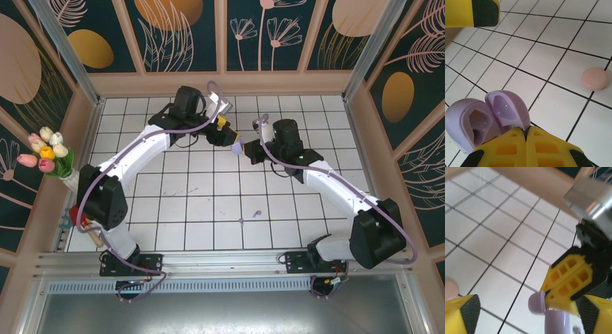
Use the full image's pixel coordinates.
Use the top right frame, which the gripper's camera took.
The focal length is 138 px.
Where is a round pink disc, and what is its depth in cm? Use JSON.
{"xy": [594, 79], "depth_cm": 26.4}
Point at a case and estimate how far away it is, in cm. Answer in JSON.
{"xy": [485, 121], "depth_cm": 8.4}
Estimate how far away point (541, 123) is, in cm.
28.5
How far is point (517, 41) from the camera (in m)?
0.432
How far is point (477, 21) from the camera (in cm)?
10.7
